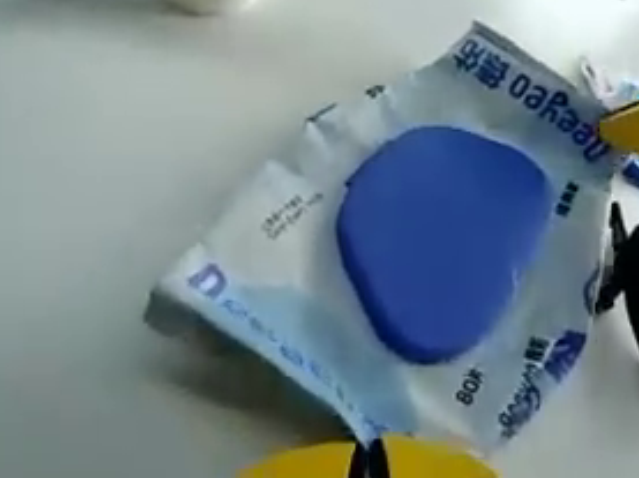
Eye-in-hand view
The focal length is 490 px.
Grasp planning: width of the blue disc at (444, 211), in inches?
about 2.7 inches
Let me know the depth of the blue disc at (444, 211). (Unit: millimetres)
about 177 millimetres
